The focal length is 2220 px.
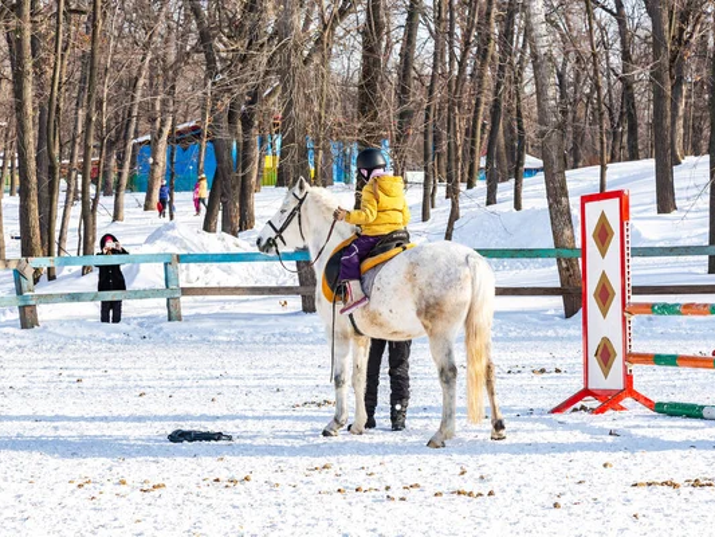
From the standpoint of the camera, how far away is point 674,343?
1226 inches

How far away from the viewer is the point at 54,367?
94.2 ft

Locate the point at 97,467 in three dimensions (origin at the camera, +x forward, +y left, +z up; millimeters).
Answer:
(15303, 1790, -1370)

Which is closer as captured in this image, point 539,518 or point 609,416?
point 539,518

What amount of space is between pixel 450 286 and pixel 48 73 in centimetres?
5283

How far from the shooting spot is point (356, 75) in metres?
44.3

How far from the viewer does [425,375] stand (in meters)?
26.1

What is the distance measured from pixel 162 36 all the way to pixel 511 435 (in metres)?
53.8

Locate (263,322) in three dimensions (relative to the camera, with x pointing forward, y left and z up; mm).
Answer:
(37599, 1587, -918)

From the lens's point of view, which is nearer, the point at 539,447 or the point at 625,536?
the point at 625,536

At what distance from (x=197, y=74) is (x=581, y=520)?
216 ft

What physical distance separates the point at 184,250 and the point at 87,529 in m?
43.5

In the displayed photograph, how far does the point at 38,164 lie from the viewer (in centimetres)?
7635

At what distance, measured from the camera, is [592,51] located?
49.7m

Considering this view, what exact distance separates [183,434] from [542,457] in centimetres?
323

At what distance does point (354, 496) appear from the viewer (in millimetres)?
13125

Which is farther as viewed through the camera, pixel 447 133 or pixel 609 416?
pixel 447 133

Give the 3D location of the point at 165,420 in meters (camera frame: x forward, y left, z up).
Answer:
(19.76, 1.70, -1.35)

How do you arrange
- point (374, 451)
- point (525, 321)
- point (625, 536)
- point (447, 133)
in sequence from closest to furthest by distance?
point (625, 536), point (374, 451), point (525, 321), point (447, 133)

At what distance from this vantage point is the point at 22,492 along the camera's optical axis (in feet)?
45.2

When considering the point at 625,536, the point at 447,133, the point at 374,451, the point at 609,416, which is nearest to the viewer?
the point at 625,536

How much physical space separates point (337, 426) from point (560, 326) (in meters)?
18.3

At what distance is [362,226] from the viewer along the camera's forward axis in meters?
17.6
